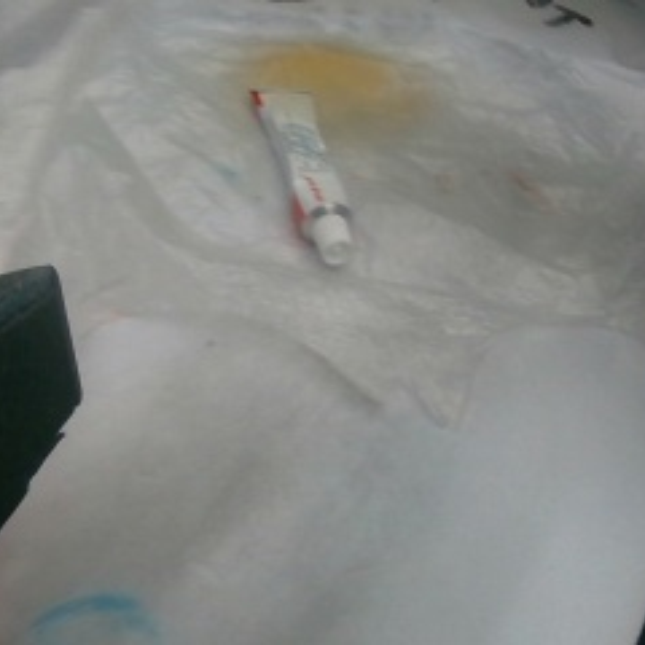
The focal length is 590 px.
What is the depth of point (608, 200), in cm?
28.9
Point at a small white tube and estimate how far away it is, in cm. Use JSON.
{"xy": [305, 167], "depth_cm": 25.8}
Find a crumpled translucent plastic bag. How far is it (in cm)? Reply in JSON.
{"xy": [573, 173], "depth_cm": 30.5}
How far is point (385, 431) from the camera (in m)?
0.196
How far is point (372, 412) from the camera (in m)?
0.200
